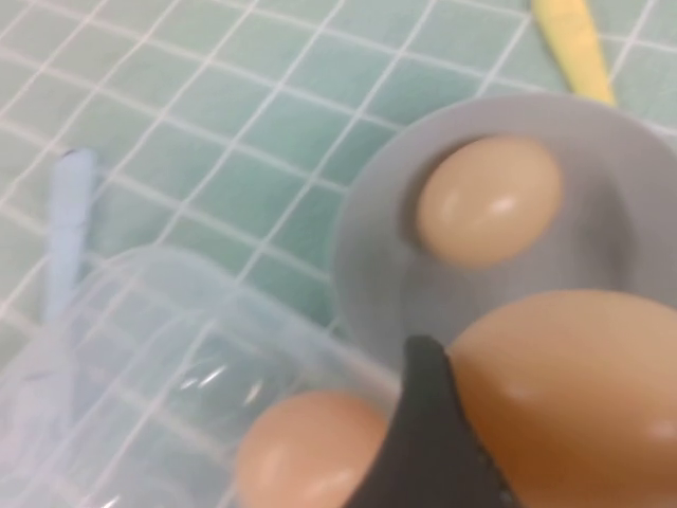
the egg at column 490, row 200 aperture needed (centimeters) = 5.2
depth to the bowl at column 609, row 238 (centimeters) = 21.8
